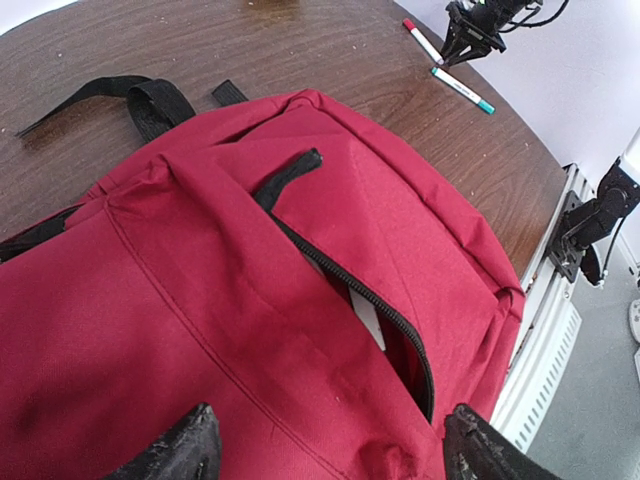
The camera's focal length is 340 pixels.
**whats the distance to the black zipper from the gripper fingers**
8.4 cm

